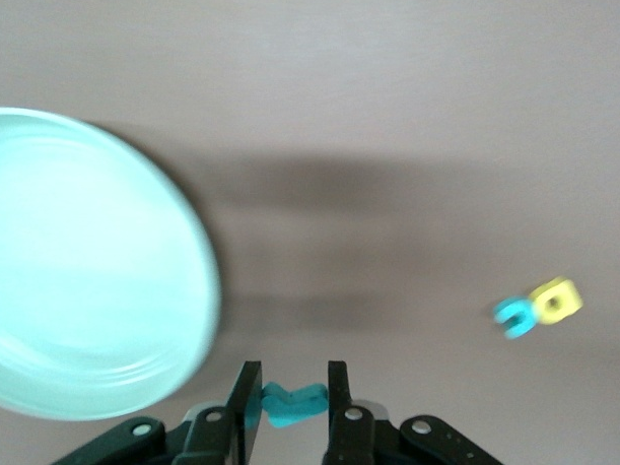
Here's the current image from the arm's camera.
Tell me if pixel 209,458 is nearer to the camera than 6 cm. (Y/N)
N.

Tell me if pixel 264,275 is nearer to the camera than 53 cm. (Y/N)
Y.

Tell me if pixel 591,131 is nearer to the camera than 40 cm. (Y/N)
Y.

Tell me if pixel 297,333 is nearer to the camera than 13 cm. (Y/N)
N.

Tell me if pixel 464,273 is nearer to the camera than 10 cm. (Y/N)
N.

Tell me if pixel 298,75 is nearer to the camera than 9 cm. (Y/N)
N.

